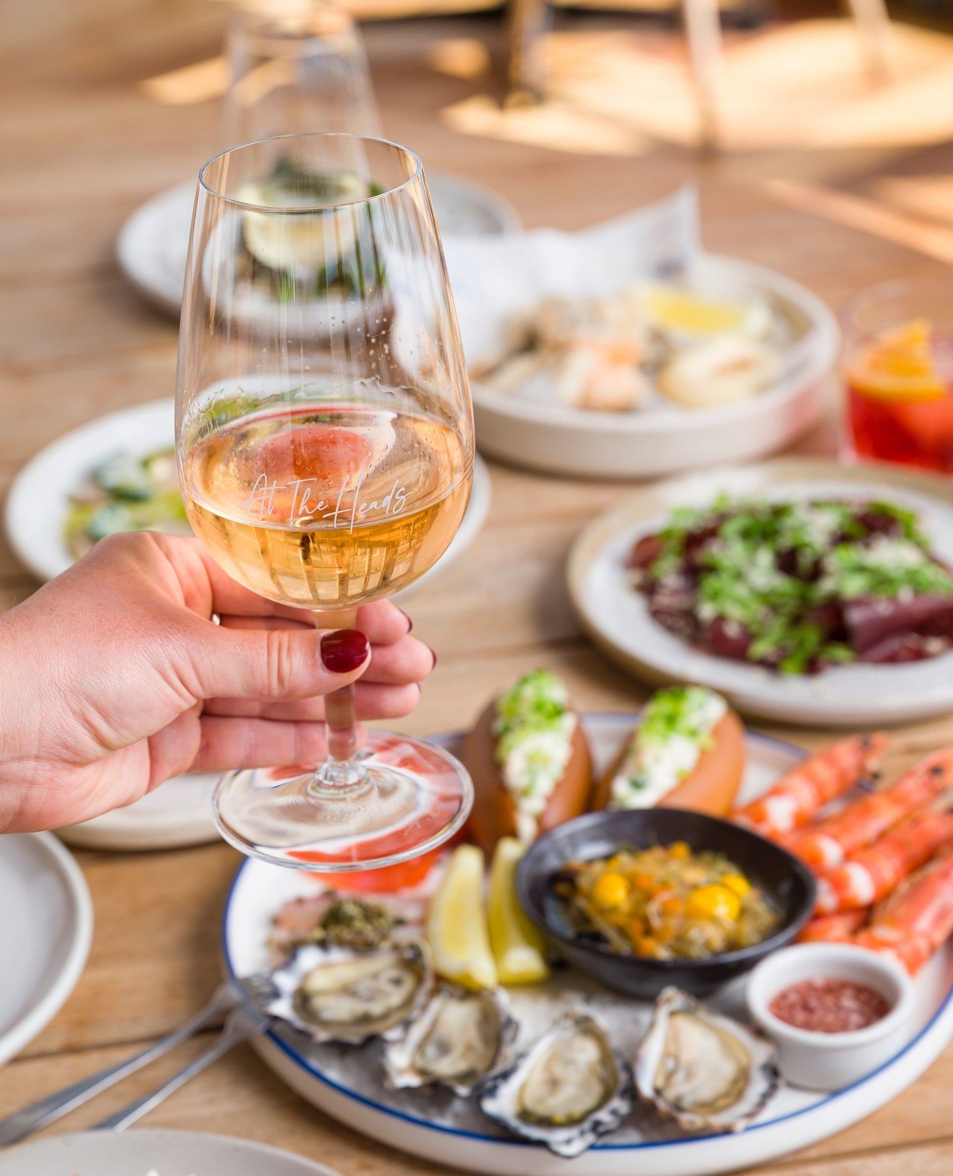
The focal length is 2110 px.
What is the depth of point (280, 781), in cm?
70.7
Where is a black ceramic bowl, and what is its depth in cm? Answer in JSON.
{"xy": [646, 834], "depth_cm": 80.0}
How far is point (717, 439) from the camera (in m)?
1.067
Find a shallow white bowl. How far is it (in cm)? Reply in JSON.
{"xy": [677, 425], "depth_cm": 105.7}
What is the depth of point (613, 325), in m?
1.133
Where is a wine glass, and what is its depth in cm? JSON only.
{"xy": [328, 452], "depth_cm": 64.6}
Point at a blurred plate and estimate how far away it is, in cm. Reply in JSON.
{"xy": [139, 439], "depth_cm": 108.7}
